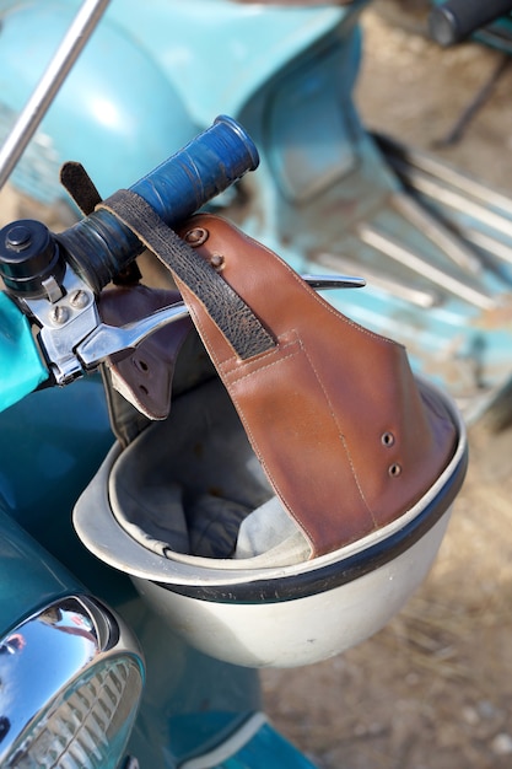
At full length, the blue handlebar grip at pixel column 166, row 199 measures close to 136 mm.
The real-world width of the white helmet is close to 233 mm.
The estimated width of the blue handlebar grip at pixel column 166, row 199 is 35 mm.
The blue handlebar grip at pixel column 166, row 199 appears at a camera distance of 865 mm.
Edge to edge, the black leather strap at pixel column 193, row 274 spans 18 mm.
